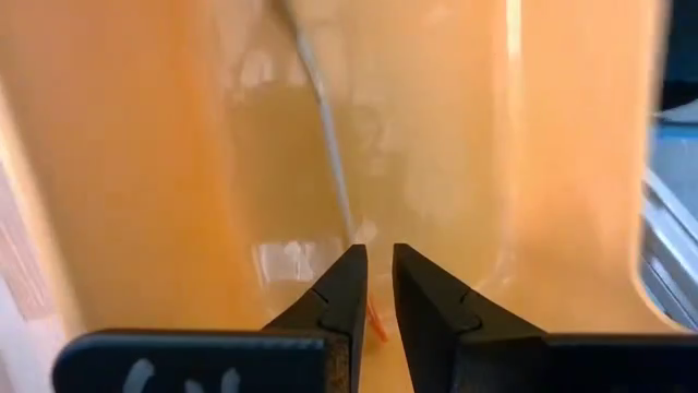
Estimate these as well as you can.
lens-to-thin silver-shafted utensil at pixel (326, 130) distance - 133 millimetres.
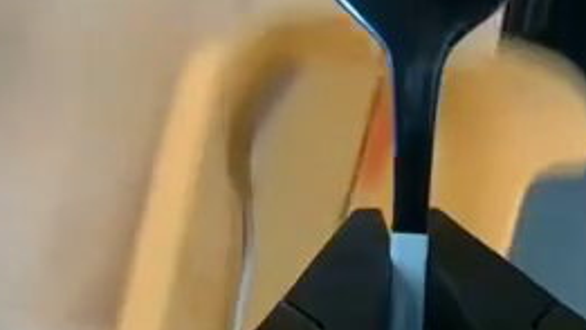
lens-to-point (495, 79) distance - 251 millimetres.
